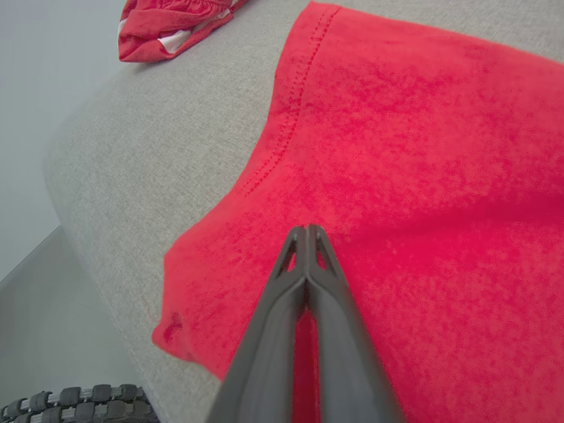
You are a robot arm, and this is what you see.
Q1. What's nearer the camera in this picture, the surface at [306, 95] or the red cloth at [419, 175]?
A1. The red cloth at [419, 175].

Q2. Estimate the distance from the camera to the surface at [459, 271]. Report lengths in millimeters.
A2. 90 millimeters.

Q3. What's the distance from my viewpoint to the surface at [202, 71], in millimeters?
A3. 277 millimeters.

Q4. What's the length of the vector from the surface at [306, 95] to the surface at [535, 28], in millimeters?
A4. 146 millimeters.

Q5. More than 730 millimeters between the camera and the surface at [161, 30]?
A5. No.

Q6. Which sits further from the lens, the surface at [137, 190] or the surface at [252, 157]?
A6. The surface at [137, 190].

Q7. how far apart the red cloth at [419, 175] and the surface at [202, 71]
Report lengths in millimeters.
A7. 246 millimeters.

